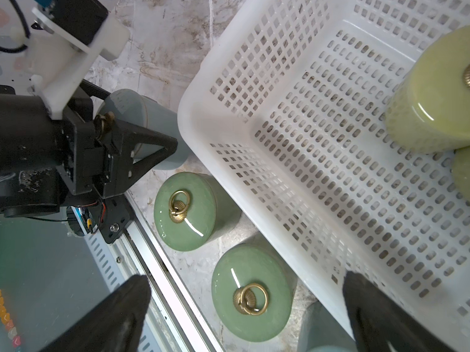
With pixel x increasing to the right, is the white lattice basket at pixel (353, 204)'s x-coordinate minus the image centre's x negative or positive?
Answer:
Positive
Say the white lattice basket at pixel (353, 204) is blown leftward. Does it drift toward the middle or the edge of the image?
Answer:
The middle
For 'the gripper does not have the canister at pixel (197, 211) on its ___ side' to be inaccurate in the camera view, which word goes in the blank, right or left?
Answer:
Left
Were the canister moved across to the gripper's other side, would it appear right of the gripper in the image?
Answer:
Yes
